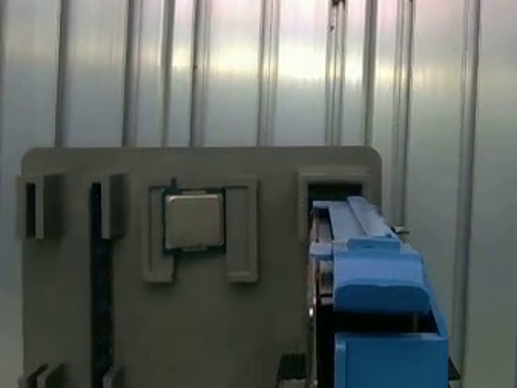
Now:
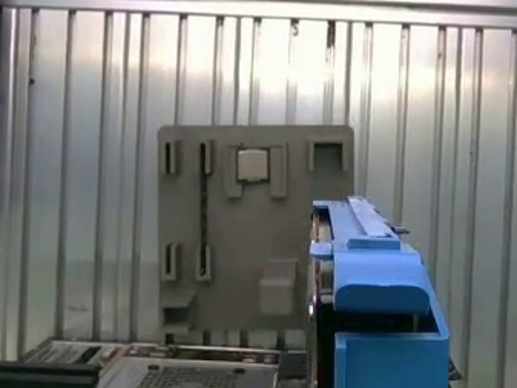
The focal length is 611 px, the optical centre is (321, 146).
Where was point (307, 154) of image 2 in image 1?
[295, 201]
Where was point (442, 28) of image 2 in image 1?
out of view
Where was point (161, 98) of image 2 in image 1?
[31, 99]
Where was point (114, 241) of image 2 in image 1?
out of view
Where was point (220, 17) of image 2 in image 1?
out of view
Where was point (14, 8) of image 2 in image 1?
out of view
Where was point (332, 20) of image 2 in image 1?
out of view
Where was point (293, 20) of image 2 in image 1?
out of view
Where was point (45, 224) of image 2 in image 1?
out of view
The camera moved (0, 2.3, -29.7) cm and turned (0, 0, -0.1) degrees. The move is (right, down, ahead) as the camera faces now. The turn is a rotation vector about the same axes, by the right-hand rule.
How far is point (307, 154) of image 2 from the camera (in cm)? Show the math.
In image 1: (295, 201)
Lens distortion: small
Without the rotation = (295, 201) rotated by (0, 0, 0.1) degrees = (295, 201)
Shift in y = 201 - 154 = 47 px
Pixels from centre = 201 - 146 = 55 px
Depth = (focal length * move down - pixels from centre * move ahead) / shift = (611 * 2.3 - 55 * (-29.7)) / 47 = (1405.3 - (-1633.5)) / 47 = 3038.8 / 47 = 64.7 cm
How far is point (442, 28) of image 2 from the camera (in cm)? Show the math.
In image 1: out of view, so can't triangulate
Depth by eye: about 66.1 cm
